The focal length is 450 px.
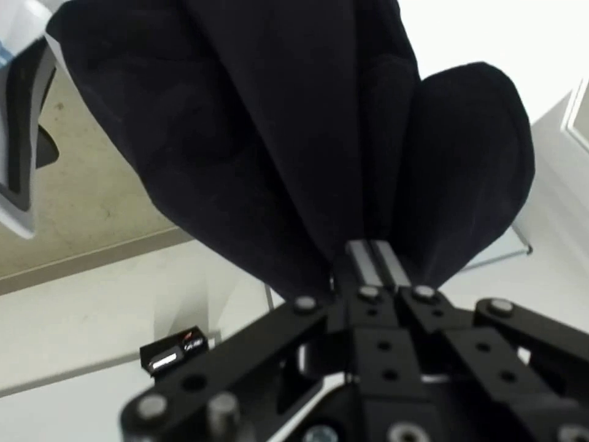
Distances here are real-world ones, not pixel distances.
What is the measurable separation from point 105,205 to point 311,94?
1859 millimetres

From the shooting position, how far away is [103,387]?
1.564 m

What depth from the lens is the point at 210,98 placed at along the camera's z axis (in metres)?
0.180

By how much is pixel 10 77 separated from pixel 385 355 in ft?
2.369

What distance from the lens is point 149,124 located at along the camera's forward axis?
0.177m

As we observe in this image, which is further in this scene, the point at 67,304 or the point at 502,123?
the point at 67,304

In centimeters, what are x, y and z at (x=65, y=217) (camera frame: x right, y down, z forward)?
(-96.1, -1.4, 187.1)

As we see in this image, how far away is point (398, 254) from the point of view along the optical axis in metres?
0.171

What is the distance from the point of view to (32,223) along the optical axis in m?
0.471

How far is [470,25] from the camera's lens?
0.696m

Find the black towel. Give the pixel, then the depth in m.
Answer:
[284,122], 0.170 m

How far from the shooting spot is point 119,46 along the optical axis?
6.88 inches

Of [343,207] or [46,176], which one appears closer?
[343,207]

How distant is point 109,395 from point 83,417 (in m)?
0.104

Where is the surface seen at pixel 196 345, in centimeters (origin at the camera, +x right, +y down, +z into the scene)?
(-32.6, 41.1, 148.1)

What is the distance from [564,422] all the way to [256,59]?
0.473 ft

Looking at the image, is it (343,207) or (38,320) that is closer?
(343,207)

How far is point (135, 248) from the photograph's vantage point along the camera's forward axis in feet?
6.532
